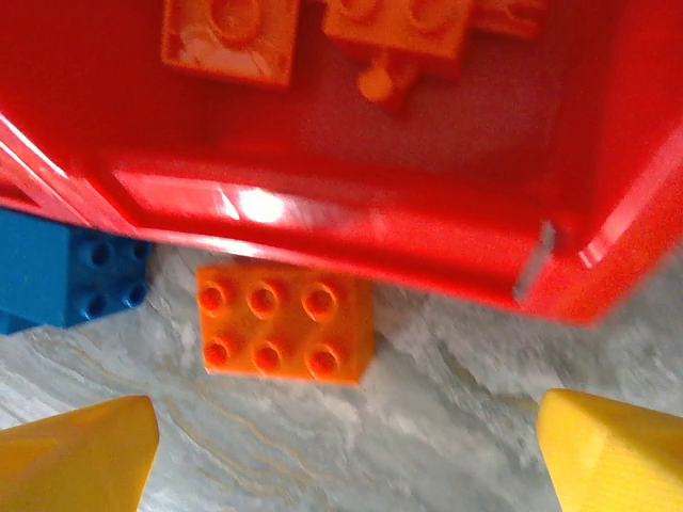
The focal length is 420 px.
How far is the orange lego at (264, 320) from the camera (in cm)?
12.2
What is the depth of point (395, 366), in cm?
12.6
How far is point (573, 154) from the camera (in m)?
0.075
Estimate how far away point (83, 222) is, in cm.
11.1
